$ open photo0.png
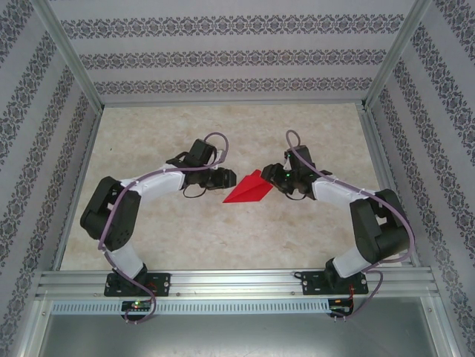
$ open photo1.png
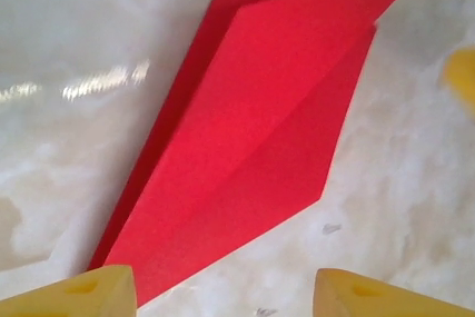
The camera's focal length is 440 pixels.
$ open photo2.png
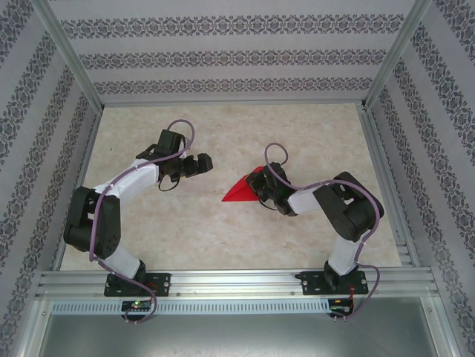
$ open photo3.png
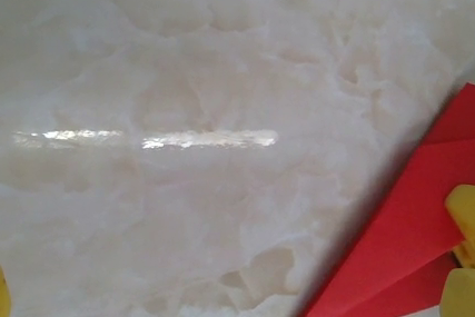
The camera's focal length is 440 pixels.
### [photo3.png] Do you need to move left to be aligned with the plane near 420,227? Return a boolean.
False

